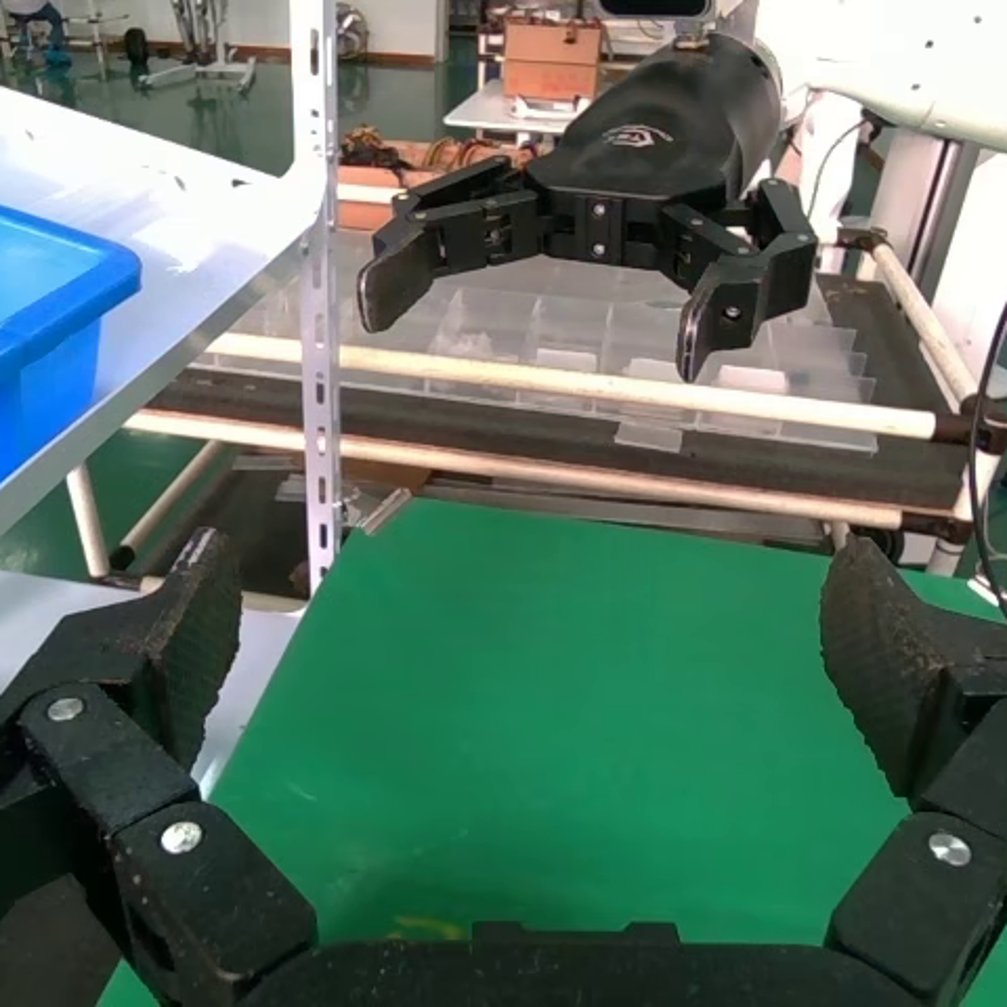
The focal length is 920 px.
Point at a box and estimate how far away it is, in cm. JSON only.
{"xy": [548, 47], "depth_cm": 259.6}
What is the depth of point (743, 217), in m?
0.319
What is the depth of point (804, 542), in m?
1.058
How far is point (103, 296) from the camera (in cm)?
34.5
